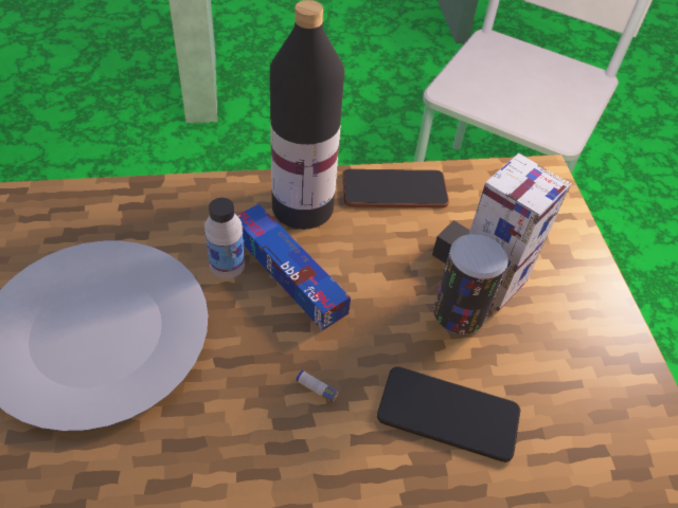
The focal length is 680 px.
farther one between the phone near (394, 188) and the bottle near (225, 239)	The phone.
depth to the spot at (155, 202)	37.8 inches.
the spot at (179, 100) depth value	97.5 inches.
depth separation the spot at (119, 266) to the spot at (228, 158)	56.0 inches.
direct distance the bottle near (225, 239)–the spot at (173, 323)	4.7 inches.
